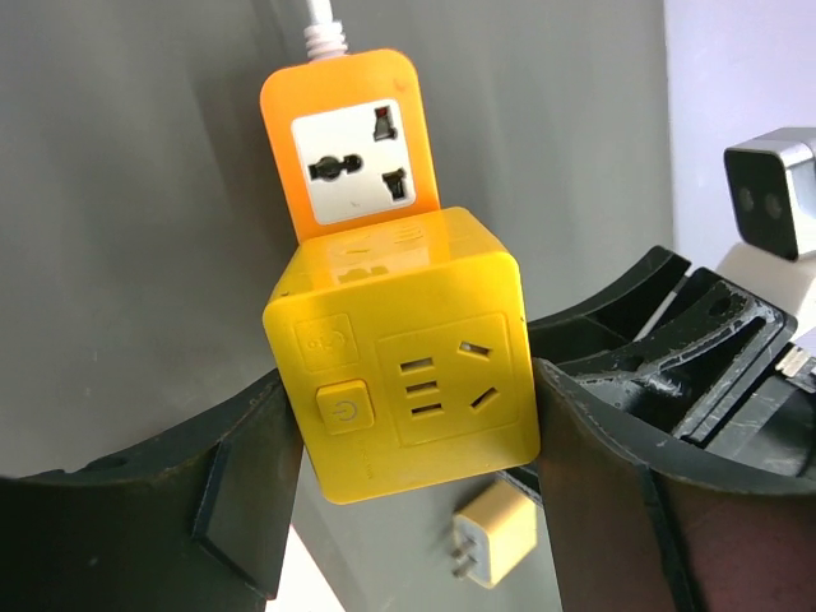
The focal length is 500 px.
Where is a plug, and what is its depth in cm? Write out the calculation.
Pixel: (395, 324)
Edges: (283, 381), (524, 327)
Size in pixels = √((524 − 283)² + (381 − 327)²) = 247 px
Actual size ≈ 5.6 cm
Depth = focal length × actual size ÷ size in pixels = 500 × 5.6 ÷ 247 = 11.3 cm
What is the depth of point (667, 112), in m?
0.42
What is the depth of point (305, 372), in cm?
11.1
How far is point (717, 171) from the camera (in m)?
0.46
